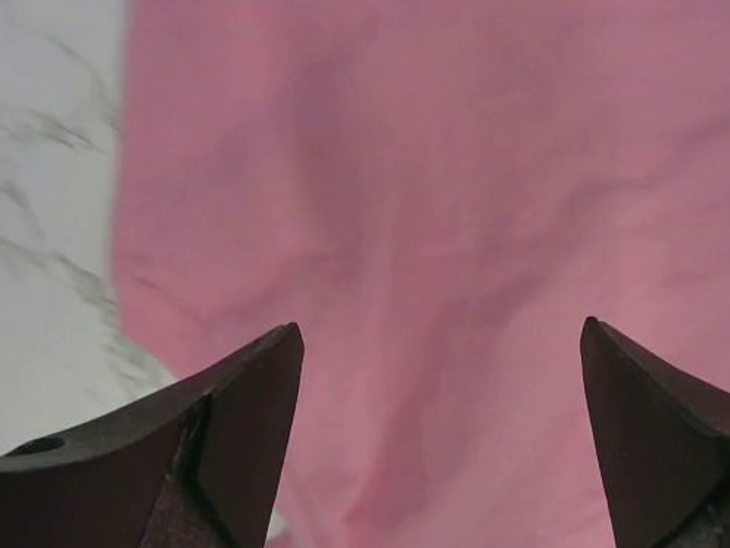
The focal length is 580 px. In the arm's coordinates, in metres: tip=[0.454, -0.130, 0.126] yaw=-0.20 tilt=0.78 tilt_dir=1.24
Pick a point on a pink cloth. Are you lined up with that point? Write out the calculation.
Pink cloth: at (434, 137)
Spot straight below the gripper: (410, 282)
Error right in the image ≈ 0.011 m
Error up in the image ≈ 0.062 m
Image right, in the arm's axes = (cos(yaw), sin(yaw)) = (cos(-0.20), sin(-0.20)) = (0.980, -0.199)
Image up, in the arm's axes = (-sin(yaw), cos(yaw)) = (0.199, 0.980)
Move = error right * image right + error up * image up = 0.011 * (0.980, -0.199) + 0.062 * (0.199, 0.980) = (0.023, 0.059) m
Target = tip + move = (0.454, -0.130) + (0.023, 0.059) = (0.477, -0.071) m
Length of the move = sqrt(0.023^2 + 0.059^2) = 0.063 m
Lined up (within 0.02 m)? 0.063 >= 0.02, so no
